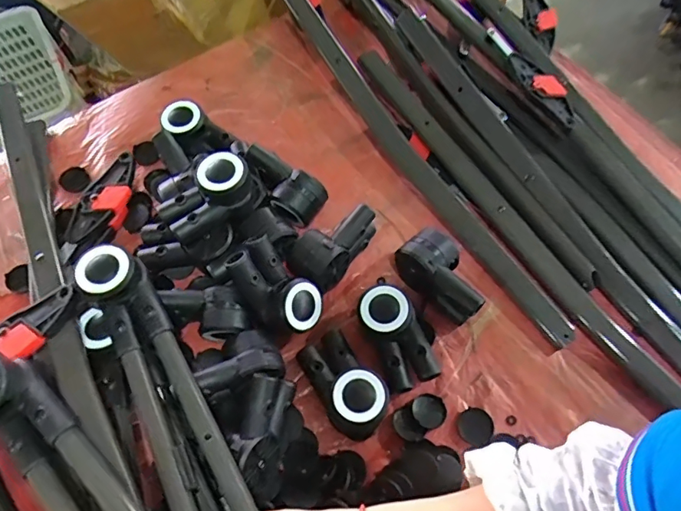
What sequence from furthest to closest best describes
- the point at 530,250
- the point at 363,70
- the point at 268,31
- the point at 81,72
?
1. the point at 81,72
2. the point at 268,31
3. the point at 363,70
4. the point at 530,250

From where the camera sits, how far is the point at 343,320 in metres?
0.540

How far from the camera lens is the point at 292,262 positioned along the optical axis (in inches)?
21.01

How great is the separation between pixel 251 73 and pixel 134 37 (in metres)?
0.180

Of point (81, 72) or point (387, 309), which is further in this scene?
point (81, 72)

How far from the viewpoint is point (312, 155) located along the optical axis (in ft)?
2.104

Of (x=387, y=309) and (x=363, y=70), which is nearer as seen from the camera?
(x=387, y=309)

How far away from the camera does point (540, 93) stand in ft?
1.986

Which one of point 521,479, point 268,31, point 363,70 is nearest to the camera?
point 521,479

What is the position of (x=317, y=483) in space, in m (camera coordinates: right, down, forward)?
(-0.021, 0.206, 0.442)

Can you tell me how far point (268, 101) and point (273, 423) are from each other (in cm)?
42.8

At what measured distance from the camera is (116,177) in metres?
0.573

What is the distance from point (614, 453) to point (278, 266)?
1.071ft

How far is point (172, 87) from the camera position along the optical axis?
680mm

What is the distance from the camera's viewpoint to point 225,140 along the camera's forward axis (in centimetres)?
61.2

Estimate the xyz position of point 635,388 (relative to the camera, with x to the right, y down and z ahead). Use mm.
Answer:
(305, 138, 506)

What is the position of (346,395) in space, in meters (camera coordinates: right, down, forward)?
(0.005, 0.131, 0.458)

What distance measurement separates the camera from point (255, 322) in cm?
50.5

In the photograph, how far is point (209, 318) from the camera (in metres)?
0.492

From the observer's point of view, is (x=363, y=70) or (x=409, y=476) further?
(x=363, y=70)

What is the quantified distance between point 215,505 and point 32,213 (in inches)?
14.12

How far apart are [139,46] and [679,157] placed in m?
0.755

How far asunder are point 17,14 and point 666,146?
1.616m
